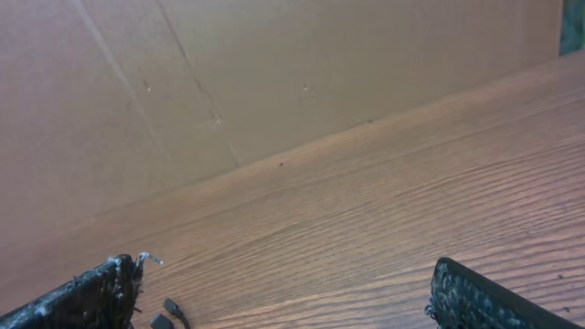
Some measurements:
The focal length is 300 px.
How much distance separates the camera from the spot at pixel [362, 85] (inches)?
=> 22.7
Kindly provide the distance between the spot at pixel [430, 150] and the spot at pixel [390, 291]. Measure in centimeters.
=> 24.5
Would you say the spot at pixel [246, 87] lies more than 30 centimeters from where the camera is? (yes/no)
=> yes
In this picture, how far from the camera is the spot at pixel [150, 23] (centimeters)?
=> 53.3
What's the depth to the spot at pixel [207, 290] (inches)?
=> 14.2
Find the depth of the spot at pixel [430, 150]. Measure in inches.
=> 17.2
